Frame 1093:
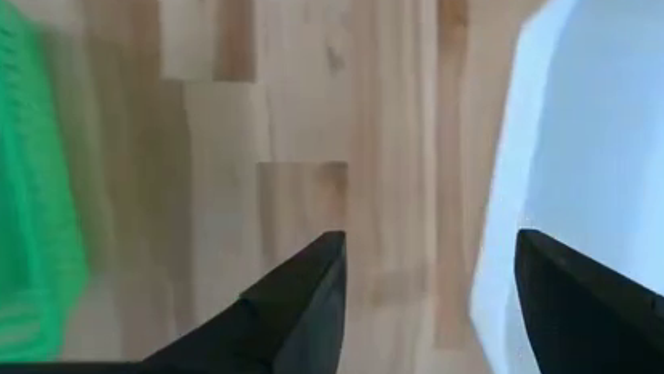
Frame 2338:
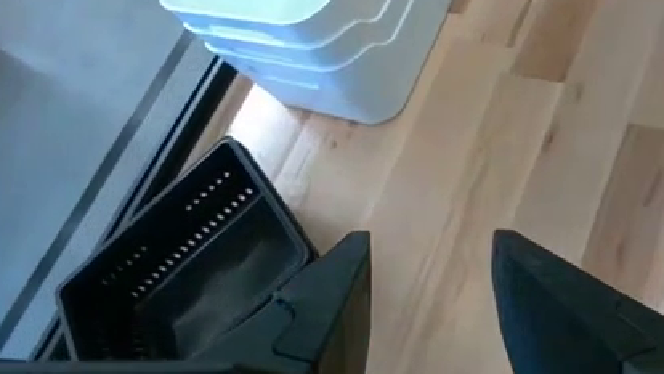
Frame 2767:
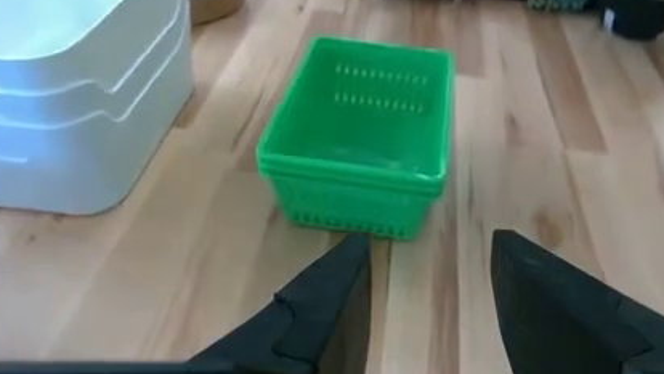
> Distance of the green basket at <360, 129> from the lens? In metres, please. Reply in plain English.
The green basket at <360, 129> appears at a camera distance of 0.446 meters.
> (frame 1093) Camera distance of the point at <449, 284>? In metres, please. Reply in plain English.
The point at <449, 284> appears at a camera distance of 0.274 meters.
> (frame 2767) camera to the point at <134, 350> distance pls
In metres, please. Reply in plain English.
The distance between the lens and the point at <134, 350> is 0.307 meters.
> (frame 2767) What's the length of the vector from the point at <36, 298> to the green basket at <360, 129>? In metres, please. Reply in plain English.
A straight line from the point at <36, 298> to the green basket at <360, 129> would be 0.258 meters long.
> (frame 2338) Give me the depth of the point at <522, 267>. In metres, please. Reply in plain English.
The point at <522, 267> is at a depth of 0.085 meters.
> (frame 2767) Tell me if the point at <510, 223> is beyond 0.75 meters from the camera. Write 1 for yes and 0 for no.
0
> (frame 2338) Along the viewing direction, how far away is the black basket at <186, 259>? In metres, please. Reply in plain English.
The camera sees the black basket at <186, 259> at a depth of 0.401 meters.
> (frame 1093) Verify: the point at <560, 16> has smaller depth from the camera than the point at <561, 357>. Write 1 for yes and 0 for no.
0
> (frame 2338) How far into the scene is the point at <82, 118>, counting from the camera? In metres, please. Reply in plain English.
Relative to the camera, the point at <82, 118> sits at a depth of 2.182 meters.
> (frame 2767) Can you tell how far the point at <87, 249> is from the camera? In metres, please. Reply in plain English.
The depth at the point at <87, 249> is 0.358 meters.
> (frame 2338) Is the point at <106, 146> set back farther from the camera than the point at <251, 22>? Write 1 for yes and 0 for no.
1
